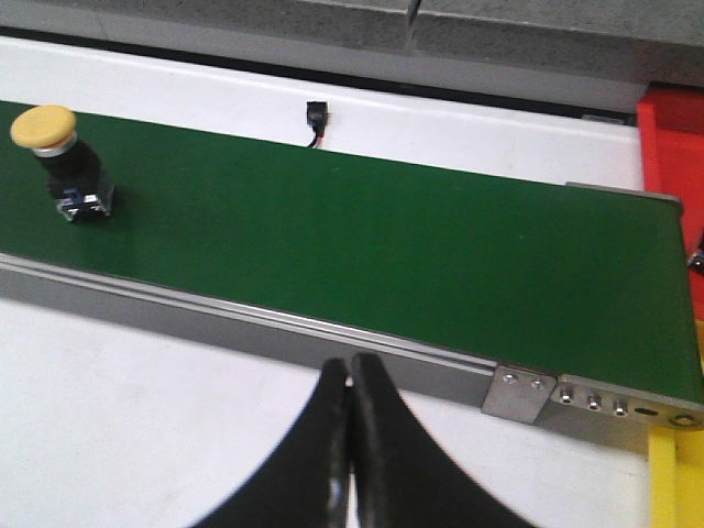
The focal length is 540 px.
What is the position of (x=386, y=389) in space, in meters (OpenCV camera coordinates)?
(0.007, 0.024, 0.095)

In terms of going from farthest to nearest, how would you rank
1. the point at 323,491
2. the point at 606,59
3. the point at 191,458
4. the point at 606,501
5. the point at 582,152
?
1. the point at 582,152
2. the point at 606,59
3. the point at 191,458
4. the point at 606,501
5. the point at 323,491

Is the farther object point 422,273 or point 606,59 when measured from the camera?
point 606,59

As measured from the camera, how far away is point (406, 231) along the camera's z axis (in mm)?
366

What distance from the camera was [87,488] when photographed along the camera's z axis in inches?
13.43

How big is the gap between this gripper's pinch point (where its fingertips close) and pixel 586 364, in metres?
0.229

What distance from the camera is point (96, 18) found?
2.020 feet

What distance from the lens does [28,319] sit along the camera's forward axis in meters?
0.419

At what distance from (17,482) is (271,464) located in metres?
0.356

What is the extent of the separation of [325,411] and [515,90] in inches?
20.13

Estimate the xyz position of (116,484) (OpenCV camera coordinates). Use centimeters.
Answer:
(-14.6, 14.6, 34.2)

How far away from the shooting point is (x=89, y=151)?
1.184 feet

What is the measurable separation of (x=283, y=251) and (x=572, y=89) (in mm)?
335

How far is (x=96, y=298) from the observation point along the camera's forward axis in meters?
0.381

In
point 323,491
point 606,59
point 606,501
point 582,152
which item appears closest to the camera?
point 323,491

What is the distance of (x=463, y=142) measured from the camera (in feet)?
1.694

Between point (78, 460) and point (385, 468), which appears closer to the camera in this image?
point (385, 468)

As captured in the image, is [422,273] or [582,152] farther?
[582,152]

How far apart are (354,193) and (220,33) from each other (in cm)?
30.1

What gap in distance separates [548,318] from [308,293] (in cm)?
14.5

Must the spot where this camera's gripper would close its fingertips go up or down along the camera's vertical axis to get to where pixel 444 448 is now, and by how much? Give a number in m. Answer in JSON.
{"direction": "down", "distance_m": 0.093}

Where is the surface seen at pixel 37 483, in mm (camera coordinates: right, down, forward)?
(-196, 146, 344)

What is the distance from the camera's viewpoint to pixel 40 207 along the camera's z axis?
394mm

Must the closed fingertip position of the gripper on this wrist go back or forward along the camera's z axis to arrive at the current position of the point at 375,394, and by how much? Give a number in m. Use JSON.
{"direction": "back", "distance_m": 0.023}

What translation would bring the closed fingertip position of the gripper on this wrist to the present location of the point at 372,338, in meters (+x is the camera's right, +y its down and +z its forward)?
(0.011, 0.020, 0.208)

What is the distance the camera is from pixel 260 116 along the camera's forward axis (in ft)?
1.811

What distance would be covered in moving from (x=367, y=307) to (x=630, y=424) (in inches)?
7.29
